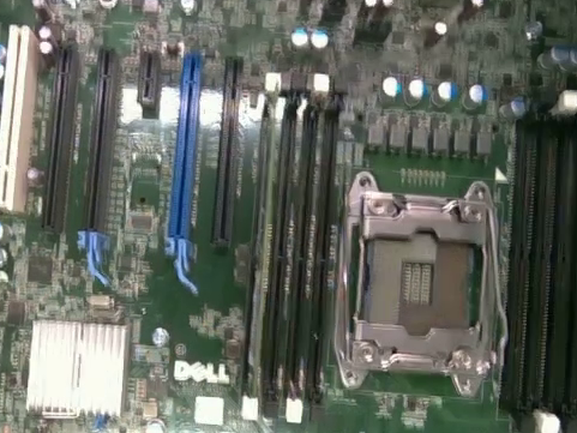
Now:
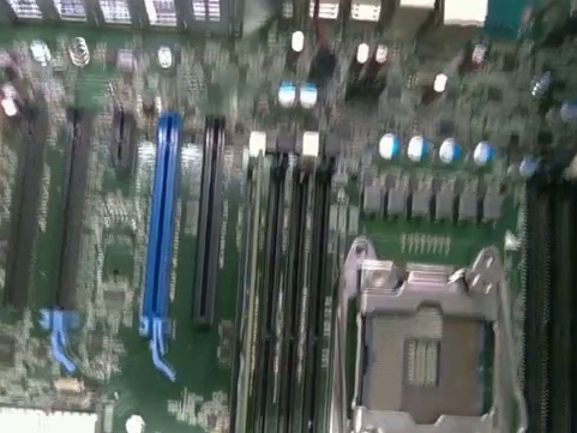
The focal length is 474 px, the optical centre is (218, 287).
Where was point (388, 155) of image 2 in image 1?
[391, 96]
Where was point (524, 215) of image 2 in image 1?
[513, 151]
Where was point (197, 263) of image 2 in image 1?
[216, 192]
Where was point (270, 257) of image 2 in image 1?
[283, 187]
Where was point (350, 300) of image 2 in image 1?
[354, 226]
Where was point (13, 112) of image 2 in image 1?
[48, 52]
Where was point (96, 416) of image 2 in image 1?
[125, 329]
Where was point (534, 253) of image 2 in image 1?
[520, 185]
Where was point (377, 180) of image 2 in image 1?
[380, 119]
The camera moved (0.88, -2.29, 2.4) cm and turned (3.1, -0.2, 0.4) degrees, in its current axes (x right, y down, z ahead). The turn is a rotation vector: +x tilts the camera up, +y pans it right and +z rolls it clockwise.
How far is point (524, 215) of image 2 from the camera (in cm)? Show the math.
In image 1: (513, 151)
Lens distortion: small
With the camera's turn undone = (513, 151) rotated by (-3.1, 0.2, -0.4) degrees = (510, 176)
Parallax in y = 176 - 215 = -39 px
Pixels from centre = 176 - 287 = -111 px
Depth = (focal length * move down - pixels from centre * move ahead) / parallax = (474 * (-2.29) - (-111) * 2.4) / (-39) = (-1085.46 - (-266.4)) / (-39) = -819.06 / (-39) = 21.0 cm
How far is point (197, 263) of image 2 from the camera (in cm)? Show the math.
In image 1: (216, 192)
Lens distortion: small
With the camera's turn undone = (216, 192) rotated by (-3.1, 0.2, -0.4) degrees = (217, 218)
Parallax in y = 218 - 263 = -45 px
Pixels from centre = 218 - 287 = -69 px
Depth = (focal length * move down - pixels from centre * move ahead) / parallax = (474 * (-2.29) - (-69) * 2.4) / (-45) = (-1085.46 - (-165.6)) / (-45) = -919.86 / (-45) = 20.4 cm
